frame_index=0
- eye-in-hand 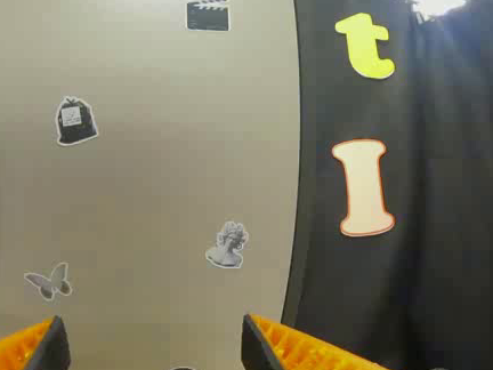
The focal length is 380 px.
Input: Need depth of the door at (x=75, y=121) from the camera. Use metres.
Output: about 0.33 m
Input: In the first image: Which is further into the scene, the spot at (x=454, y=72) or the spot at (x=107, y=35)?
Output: the spot at (x=454, y=72)
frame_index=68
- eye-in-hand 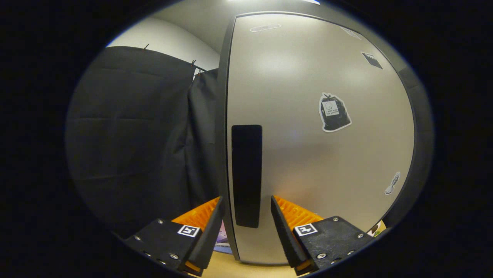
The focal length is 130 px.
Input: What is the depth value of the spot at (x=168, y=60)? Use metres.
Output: about 0.71 m
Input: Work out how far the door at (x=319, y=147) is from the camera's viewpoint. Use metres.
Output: about 0.13 m
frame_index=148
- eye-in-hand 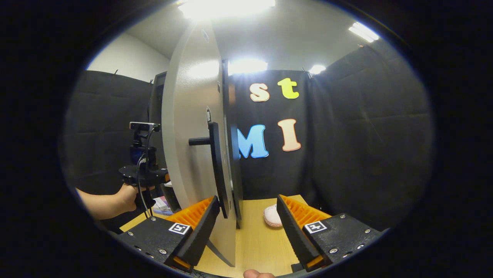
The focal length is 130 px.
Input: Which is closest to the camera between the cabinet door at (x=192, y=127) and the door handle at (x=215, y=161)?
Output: the door handle
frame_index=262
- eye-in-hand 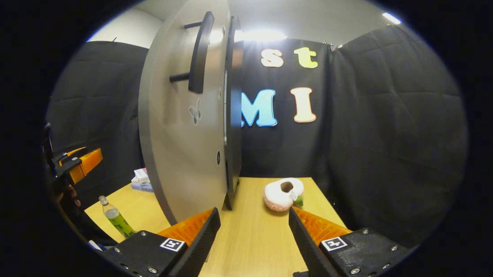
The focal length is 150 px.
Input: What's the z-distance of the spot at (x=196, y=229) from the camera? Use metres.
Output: about 0.09 m
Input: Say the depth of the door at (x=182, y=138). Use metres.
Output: about 0.17 m
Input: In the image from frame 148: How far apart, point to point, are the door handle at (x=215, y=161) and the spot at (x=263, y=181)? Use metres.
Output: about 0.86 m
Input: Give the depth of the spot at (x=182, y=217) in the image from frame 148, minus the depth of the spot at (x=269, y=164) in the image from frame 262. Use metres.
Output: -0.82 m
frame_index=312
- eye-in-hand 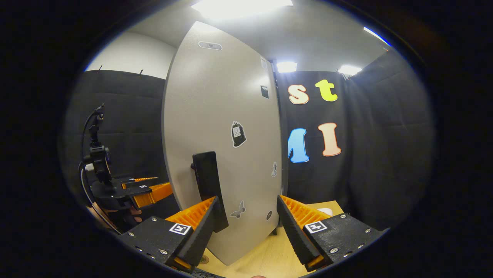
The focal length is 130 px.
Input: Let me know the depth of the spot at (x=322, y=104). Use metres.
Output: about 0.85 m
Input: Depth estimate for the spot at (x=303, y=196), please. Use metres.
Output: about 0.80 m
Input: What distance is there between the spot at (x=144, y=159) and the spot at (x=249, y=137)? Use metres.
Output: about 0.84 m
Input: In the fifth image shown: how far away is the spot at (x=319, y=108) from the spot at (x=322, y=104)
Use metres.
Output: about 0.06 m
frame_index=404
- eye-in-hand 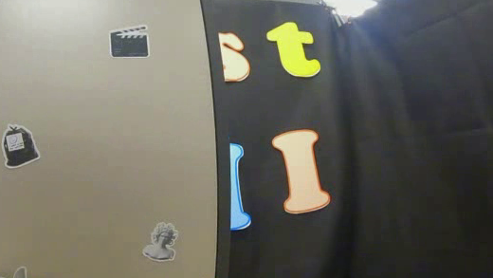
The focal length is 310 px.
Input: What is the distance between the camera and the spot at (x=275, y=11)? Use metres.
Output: about 1.17 m
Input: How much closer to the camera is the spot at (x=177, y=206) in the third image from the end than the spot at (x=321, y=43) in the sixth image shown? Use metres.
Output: 1.03 m
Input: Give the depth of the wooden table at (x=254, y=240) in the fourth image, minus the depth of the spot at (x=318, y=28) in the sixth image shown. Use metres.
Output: -0.86 m
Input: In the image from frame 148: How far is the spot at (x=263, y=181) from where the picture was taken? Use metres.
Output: about 0.91 m
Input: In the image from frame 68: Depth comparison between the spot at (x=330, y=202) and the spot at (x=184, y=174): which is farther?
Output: the spot at (x=184, y=174)
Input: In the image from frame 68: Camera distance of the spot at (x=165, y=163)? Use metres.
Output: about 0.70 m
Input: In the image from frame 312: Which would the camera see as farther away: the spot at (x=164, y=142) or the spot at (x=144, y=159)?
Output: the spot at (x=144, y=159)
